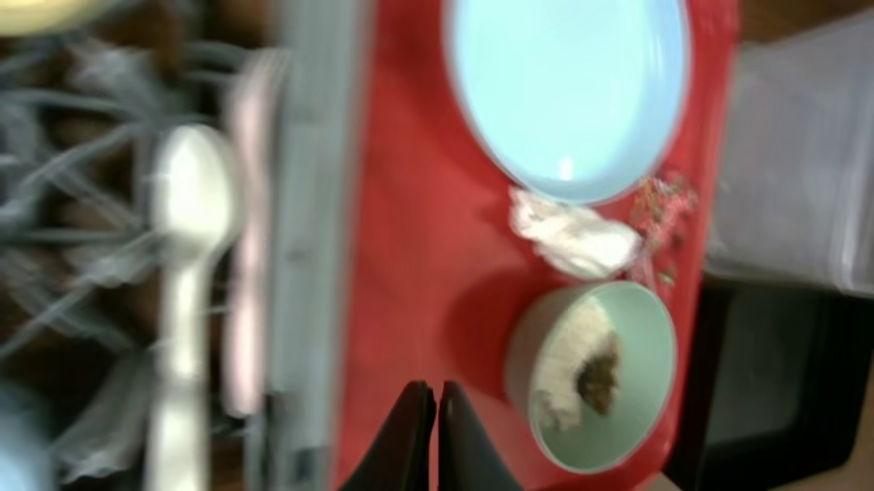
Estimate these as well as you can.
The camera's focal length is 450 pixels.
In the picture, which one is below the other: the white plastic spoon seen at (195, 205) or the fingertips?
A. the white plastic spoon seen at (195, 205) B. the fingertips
B
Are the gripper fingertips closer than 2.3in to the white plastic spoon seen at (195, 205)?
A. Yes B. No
B
